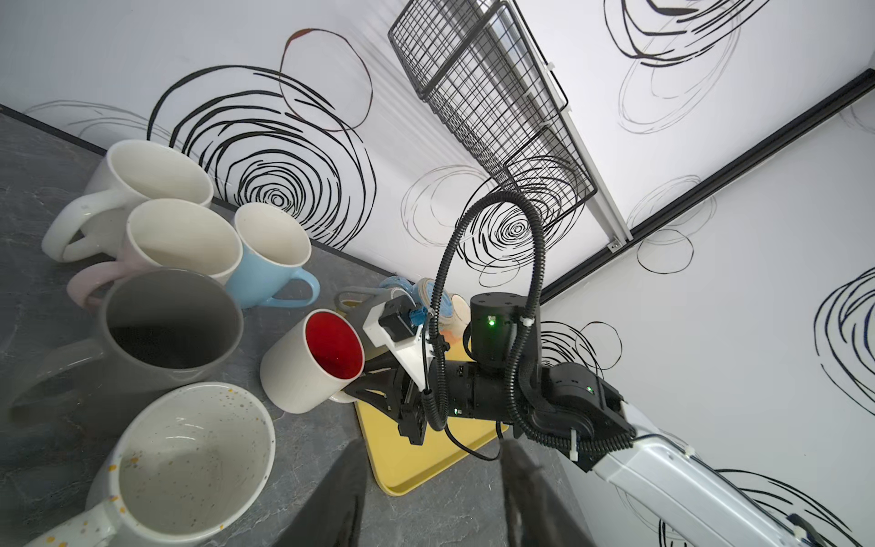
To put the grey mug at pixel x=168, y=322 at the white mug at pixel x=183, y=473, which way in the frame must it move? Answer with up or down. Down.
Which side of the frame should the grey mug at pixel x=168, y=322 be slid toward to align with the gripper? Right.
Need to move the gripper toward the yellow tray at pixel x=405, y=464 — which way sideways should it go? Left.
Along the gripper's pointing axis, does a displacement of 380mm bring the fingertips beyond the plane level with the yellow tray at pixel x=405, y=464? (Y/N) Y.
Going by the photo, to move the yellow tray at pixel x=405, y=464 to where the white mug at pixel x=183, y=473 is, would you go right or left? Left.
